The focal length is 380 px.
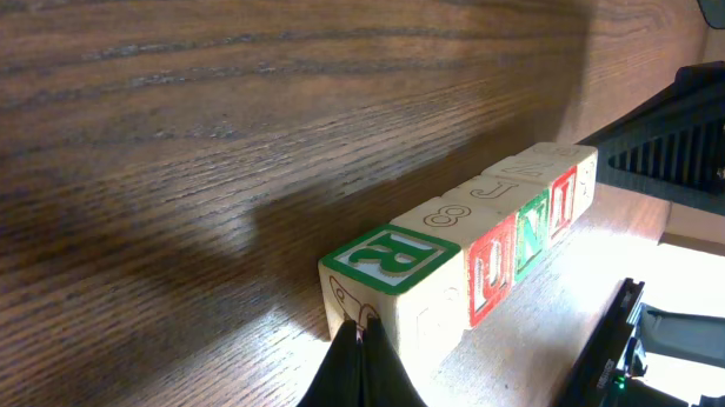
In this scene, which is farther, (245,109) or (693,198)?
(693,198)

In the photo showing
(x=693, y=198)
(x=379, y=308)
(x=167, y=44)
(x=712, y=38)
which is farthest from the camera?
(x=712, y=38)

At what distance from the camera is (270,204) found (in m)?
0.096

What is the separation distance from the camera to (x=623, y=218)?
16.32 inches

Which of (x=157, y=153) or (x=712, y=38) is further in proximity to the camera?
(x=712, y=38)

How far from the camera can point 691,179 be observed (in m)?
0.184

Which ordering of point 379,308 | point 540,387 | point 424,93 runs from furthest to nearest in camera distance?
point 540,387 → point 424,93 → point 379,308

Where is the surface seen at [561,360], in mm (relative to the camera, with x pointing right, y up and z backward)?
(178, -141, -337)

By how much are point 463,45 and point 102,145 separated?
0.121 m

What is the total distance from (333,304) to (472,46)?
108mm

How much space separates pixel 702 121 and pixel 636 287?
1.424 ft

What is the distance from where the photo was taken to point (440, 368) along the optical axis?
0.176 meters

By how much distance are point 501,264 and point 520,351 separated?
0.519 feet

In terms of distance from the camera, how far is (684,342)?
168.4 cm

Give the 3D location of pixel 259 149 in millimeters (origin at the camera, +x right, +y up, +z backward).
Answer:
(-24, 13, -91)

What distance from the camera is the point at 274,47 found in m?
0.089

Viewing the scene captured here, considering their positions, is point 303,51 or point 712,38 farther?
point 712,38

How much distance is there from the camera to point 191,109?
0.257ft

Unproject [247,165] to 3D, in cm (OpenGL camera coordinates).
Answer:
(-2.7, 0.9, -8.9)

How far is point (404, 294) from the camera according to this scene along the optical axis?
9.0 centimetres

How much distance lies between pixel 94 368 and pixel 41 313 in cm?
1.6

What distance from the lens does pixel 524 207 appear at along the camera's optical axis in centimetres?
13.2

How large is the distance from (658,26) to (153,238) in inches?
18.63
